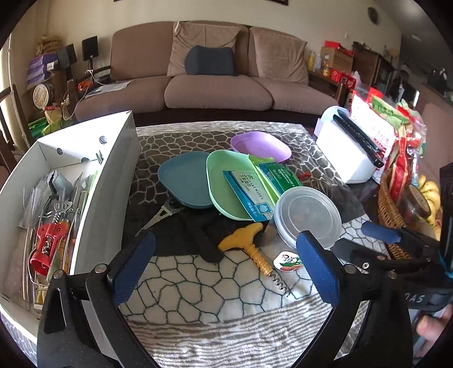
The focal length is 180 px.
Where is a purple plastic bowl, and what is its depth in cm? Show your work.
Position in the image: (262, 145)
Endpoints: (232, 137), (291, 152)
Apparent size = √((291 - 232)² + (152 - 137)²) = 61 px
Physical size ≈ 14.5 cm
Depth = focal length × physical size / apparent size = 180 × 14.5 / 61 = 42.8 cm
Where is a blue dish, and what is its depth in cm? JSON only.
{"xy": [183, 174], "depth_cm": 30.7}
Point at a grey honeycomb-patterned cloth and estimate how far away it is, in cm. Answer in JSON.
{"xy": [194, 312], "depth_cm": 16.4}
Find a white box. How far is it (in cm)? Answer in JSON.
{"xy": [98, 242], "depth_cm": 13.9}
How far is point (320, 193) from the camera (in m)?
0.20
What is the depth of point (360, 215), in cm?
28.8
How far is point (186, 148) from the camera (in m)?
0.40
